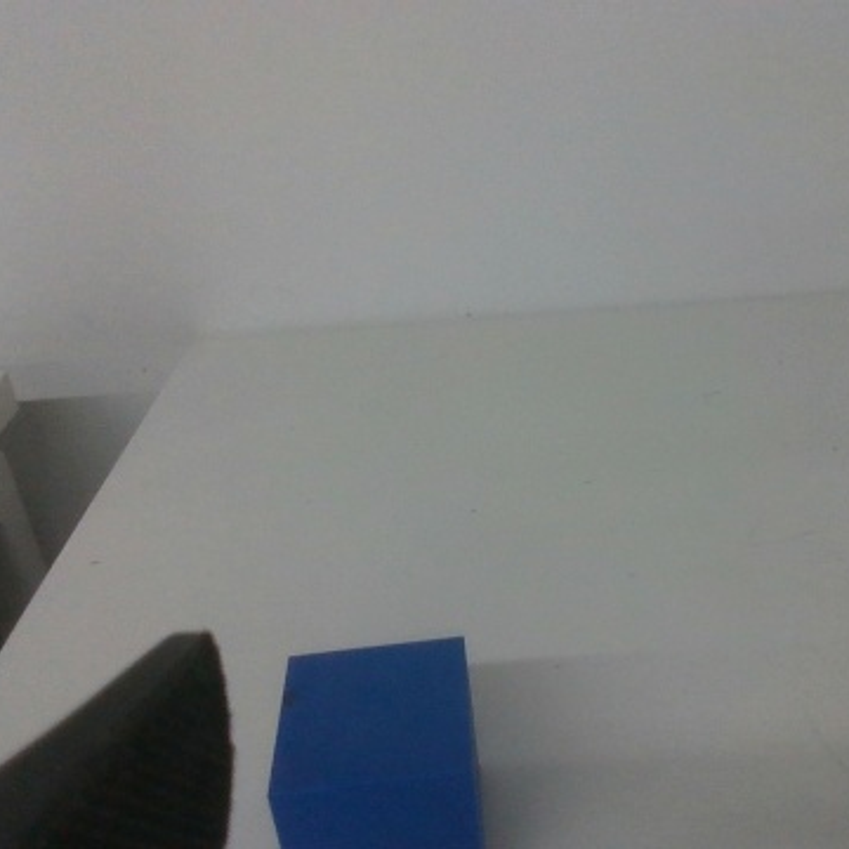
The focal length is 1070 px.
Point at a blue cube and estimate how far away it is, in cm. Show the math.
Position in the image: (376, 762)
Edges: (273, 756), (475, 742)
Span in the image = sqrt((475 - 273)^2 + (756 - 742)^2) = 202 px
True span ≈ 5.2 cm
Distance = focal length * true span / span in the image = 1070 * 5.2 / 202 = 27.5 cm
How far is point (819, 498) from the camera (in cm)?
45.5
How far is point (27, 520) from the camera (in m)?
0.667
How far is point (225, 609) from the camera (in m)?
0.421
